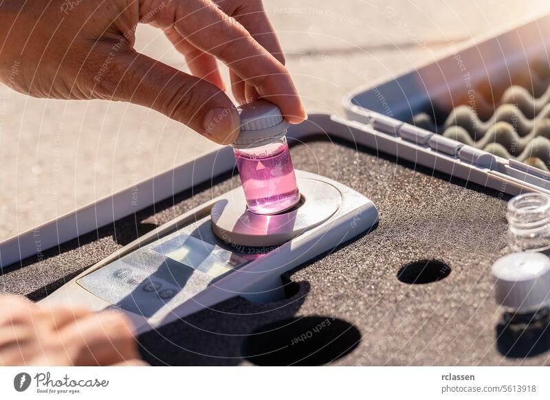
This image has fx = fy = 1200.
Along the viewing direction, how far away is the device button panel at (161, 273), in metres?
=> 0.488
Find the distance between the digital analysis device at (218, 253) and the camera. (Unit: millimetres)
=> 495
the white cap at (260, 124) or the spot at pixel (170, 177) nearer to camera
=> white cap at (260, 124)
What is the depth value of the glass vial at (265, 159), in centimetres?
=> 50.2
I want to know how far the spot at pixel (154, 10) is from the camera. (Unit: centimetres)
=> 51.0
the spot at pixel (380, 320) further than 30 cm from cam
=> yes
